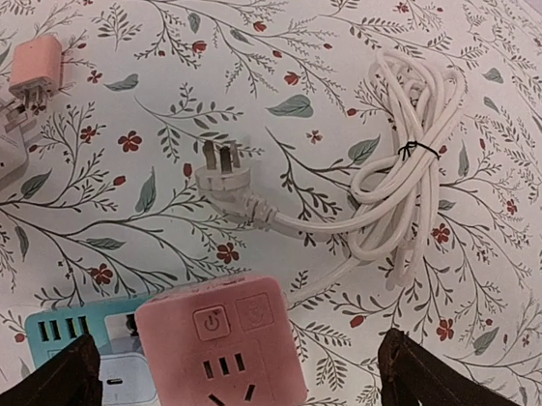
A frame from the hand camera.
[request] In a mirror-image copy of this photo, is the white three-pin plug to the left or right of the pink charger? Format: JSON
[reply] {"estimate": "left"}
[request] As the camera sees it, on which side, left or right, is the pink cube socket free to be touched without a sideways swipe also catching the pink charger? Format: JSON
[reply] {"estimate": "right"}
[request] Switching sharp focus from the white three-pin plug to the pink cube socket, should the focus distance move farther or nearer? Format: JSON
[reply] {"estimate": "nearer"}
